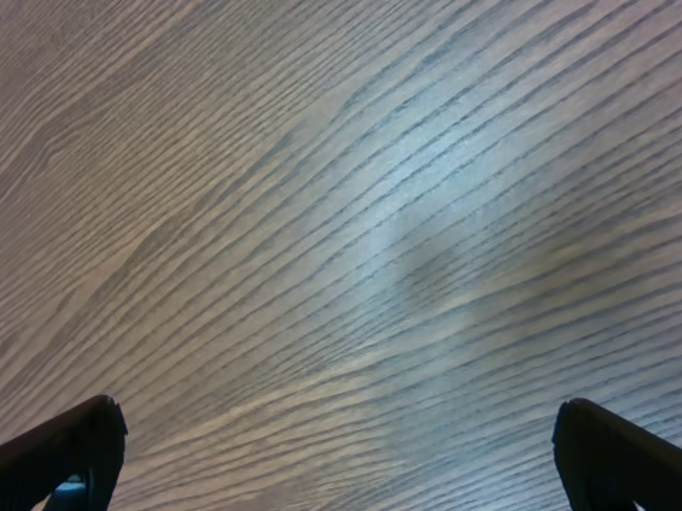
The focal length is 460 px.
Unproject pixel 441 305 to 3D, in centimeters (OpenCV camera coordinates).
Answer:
(5.1, 2.6, 23.6)

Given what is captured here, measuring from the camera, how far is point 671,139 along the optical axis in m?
0.196

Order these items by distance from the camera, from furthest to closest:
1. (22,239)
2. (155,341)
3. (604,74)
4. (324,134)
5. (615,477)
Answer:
(22,239), (155,341), (324,134), (604,74), (615,477)

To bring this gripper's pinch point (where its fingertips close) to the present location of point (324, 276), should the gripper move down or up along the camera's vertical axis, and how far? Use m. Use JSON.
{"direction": "up", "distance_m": 0.023}

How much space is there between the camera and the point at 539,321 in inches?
8.75

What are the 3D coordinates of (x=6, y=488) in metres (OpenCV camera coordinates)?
(-0.046, 0.032, 0.063)

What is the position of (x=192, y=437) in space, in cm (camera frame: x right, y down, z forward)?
(-9.6, 11.8, 29.6)

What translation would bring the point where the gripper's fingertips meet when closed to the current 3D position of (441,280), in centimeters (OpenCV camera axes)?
(5.2, -2.2, 13.9)

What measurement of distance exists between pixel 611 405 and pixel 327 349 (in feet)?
0.469

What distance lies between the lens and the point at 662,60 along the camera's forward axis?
0.635 ft

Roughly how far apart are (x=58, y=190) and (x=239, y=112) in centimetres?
14.5

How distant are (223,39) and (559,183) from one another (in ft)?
0.630

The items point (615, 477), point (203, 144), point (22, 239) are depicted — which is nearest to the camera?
point (615, 477)

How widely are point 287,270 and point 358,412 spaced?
0.292 ft

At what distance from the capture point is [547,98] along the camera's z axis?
0.209 meters

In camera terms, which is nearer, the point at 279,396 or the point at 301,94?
the point at 301,94

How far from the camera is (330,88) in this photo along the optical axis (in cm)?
23.9

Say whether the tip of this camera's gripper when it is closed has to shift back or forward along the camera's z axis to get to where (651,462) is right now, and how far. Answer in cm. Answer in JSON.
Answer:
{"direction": "back", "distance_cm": 2.7}

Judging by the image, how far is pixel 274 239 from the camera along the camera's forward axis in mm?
260

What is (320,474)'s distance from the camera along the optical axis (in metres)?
0.270

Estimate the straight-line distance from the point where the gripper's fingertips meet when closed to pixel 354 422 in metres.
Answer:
0.175

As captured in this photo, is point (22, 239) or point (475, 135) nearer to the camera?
point (475, 135)

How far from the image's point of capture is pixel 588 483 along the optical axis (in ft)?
0.275

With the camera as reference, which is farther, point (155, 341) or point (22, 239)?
point (22, 239)

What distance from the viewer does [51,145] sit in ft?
0.992

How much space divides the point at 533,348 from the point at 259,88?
197mm

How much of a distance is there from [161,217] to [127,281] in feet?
0.168
